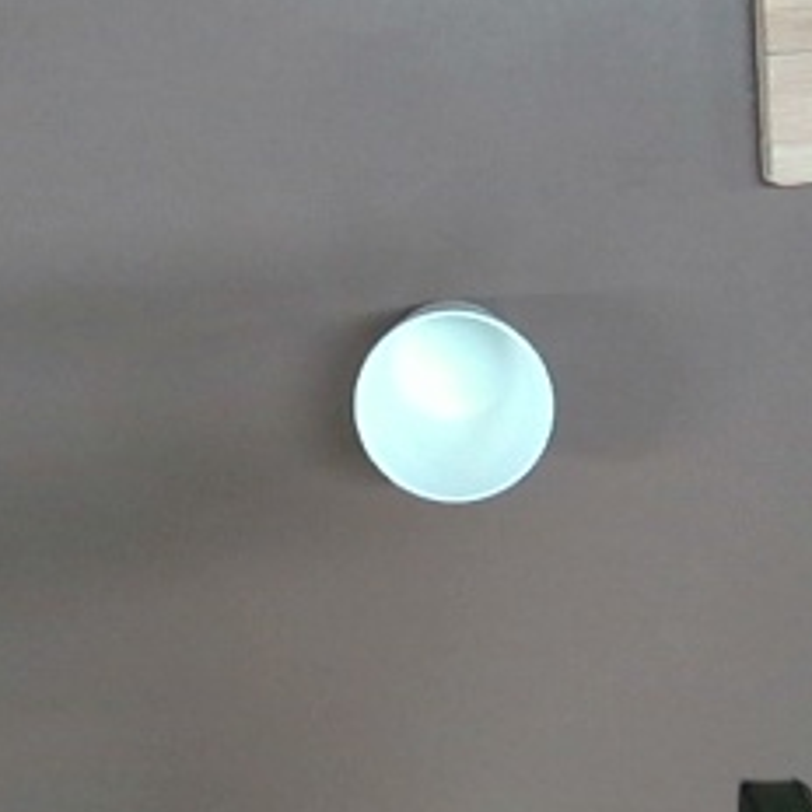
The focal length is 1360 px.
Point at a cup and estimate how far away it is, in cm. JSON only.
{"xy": [456, 393], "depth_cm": 59.7}
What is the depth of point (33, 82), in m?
0.58
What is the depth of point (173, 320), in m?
0.60
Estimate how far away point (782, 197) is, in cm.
59.0
